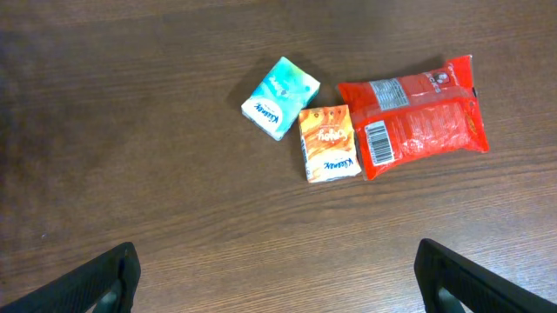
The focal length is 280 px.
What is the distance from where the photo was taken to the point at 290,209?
0.985 ft

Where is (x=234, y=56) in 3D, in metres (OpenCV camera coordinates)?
(-0.053, -0.120, 0.336)

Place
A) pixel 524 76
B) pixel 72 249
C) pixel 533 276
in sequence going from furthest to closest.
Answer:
1. pixel 524 76
2. pixel 533 276
3. pixel 72 249

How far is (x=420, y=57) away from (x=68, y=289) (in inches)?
15.78

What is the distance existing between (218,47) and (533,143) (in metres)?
0.399

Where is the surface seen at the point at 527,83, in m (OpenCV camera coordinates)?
(0.319, -0.094, 0.358)

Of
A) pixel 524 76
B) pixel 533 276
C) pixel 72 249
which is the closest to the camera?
pixel 72 249

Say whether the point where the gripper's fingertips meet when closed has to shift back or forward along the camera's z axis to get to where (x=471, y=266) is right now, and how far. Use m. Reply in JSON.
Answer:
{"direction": "back", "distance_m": 0.023}

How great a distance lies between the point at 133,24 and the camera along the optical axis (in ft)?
1.098

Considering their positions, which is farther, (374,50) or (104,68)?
(374,50)

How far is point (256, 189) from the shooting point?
302 mm

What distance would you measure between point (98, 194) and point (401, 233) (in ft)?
1.054

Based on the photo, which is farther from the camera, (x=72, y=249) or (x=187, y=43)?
(x=187, y=43)

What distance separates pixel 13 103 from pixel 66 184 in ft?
0.364

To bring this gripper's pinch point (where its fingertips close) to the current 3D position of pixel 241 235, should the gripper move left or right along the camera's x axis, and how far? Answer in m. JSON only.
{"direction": "left", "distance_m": 0.038}

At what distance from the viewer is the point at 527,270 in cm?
30.5

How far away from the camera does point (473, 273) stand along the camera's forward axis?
0.069 meters

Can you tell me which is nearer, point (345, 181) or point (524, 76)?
point (345, 181)

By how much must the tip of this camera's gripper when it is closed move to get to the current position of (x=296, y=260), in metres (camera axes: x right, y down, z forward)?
(0.019, 0.072, 0.194)

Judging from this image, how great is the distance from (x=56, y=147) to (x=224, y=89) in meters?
0.188

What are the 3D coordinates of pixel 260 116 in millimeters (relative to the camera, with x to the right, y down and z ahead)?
(-19, -41, 292)

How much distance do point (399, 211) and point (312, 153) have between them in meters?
0.119

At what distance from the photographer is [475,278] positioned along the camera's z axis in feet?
0.222

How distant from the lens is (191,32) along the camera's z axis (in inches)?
13.32

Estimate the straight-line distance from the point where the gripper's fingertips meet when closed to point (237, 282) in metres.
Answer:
0.210

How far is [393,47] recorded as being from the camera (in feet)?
1.165

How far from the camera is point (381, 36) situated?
0.357 meters
